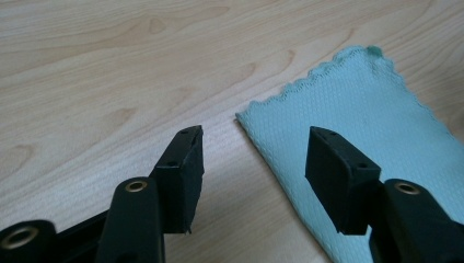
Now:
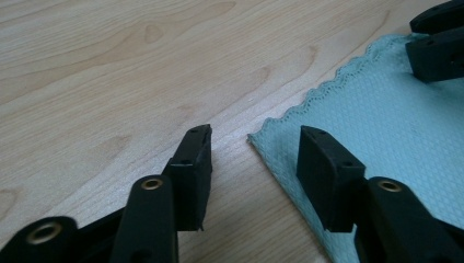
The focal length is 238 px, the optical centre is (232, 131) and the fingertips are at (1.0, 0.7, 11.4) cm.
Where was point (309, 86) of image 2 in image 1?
[286, 81]
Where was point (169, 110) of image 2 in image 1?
[169, 90]
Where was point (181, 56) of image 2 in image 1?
[181, 47]
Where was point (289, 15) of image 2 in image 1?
[274, 23]
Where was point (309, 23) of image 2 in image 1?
[289, 31]
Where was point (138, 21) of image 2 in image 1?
[143, 14]
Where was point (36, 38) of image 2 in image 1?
[48, 19]
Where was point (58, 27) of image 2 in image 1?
[69, 11]
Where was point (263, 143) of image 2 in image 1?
[248, 121]
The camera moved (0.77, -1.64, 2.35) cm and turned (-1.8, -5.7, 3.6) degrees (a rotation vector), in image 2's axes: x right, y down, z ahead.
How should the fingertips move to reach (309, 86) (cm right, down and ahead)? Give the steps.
Same point in image 1: (286, 81)
Lens distortion: small
Without the rotation = (286, 81) rotated by (1.8, 5.7, -3.6) degrees = (308, 67)
Parallax in y = 67 - 86 = -19 px
Pixels from centre = 67 - 131 = -64 px
Depth = (focal length · move down - pixels from centre · move ahead) / parallax = (238 · (-1.64) - (-64) · 2.35) / (-19) = (-390.32 - (-150.4)) / (-19) = -239.92 / (-19) = 12.6 cm
Right of the camera = (x - centre x) · depth / focal length = (309 - 232) · 12.6 / 238 = 4.1 cm
Down from the camera = (y - centre y) · depth / focal length = (86 - 131) · 12.6 / 238 = -2.4 cm
Offset = (right, down, depth) - fingertips = (4.1, -2.4, 12.6) - (1.0, 0.7, 11.4) = (3.1, -3.1, 1.2) cm
Would the fingertips close on that exact spot? no
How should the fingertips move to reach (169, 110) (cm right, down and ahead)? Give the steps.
Same point in image 1: (169, 90)
Lens distortion: small
Without the rotation = (169, 90) rotated by (1.8, 5.7, -3.6) degrees = (191, 86)
Parallax in y = 86 - 110 = -24 px
Pixels from centre = 86 - 131 = -45 px
Depth = (focal length · move down - pixels from centre · move ahead) / parallax = (238 · (-1.64) - (-45) · 2.35) / (-24) = (-390.32 - (-105.75)) / (-24) = -284.57 / (-24) = 11.9 cm
Right of the camera = (x - centre x) · depth / focal length = (169 - 232) · 11.9 / 238 = -3.2 cm
Down from the camera = (y - centre y) · depth / focal length = (110 - 131) · 11.9 / 238 = -1.1 cm
Offset = (right, down, depth) - fingertips = (-3.2, -1.1, 11.9) - (1.0, 0.7, 11.4) = (-4.2, -1.8, 0.5) cm
Would the fingertips close on that exact spot? maybe
